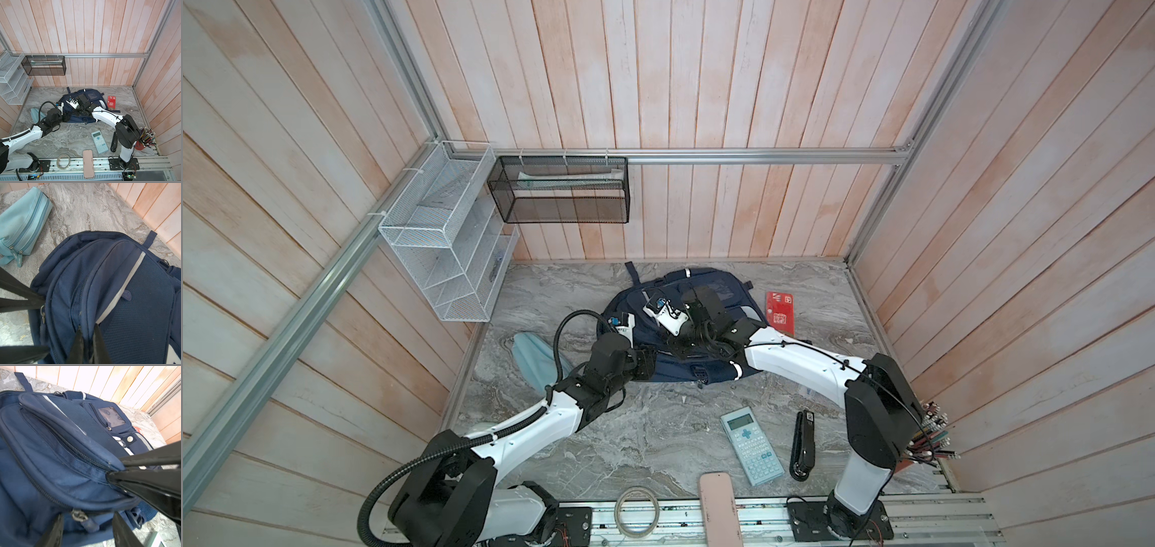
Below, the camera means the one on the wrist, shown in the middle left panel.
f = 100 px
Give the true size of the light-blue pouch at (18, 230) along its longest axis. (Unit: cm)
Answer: It's about 22.1 cm long.
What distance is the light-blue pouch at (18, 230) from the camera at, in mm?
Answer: 253 mm from the camera.
